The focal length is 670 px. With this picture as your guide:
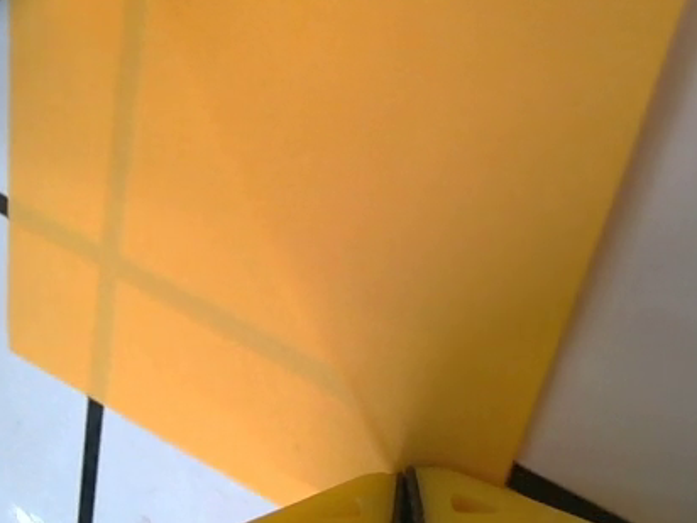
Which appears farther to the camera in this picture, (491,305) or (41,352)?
(41,352)

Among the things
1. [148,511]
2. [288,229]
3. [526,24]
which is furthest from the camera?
[148,511]

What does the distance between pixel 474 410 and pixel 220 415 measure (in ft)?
0.142

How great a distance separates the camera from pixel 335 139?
0.280 feet

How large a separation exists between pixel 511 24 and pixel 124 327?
0.079 m

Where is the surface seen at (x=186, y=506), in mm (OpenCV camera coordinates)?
(-28, 43, 119)

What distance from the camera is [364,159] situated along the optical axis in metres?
0.084

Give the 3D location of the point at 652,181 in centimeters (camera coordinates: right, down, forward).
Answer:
(3.2, -0.8, 6.8)

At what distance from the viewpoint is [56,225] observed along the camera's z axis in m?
0.116

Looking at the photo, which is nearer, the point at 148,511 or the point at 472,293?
the point at 472,293

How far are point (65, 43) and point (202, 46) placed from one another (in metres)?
0.026

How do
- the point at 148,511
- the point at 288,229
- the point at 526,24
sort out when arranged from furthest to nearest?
1. the point at 148,511
2. the point at 288,229
3. the point at 526,24

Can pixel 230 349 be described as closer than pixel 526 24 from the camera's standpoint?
No

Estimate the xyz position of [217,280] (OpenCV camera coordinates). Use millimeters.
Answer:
(-19, 3, 101)

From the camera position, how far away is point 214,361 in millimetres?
106

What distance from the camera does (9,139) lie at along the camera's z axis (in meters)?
0.116

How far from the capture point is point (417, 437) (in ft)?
0.299

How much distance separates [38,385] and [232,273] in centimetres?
5.6

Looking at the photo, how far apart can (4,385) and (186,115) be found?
0.075 meters

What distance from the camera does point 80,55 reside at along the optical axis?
10.3cm

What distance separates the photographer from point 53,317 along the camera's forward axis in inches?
4.83

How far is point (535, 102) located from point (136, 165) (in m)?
0.061

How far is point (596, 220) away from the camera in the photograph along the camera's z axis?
0.235 feet
